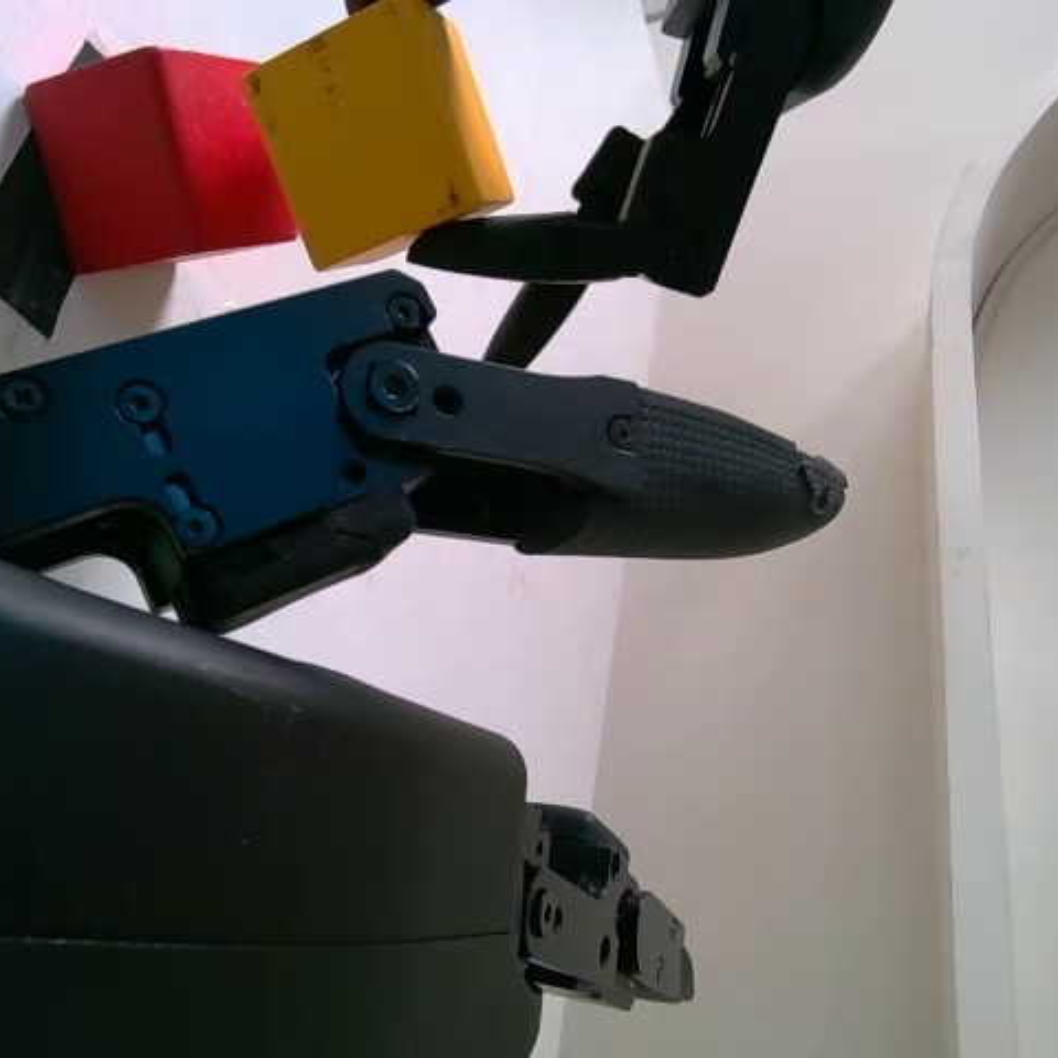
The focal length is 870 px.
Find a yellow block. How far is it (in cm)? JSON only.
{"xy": [371, 111], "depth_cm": 19.0}
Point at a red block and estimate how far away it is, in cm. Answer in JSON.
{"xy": [150, 137], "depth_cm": 20.7}
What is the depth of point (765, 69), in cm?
18.0
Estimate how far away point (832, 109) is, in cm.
70.3
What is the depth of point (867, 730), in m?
0.49
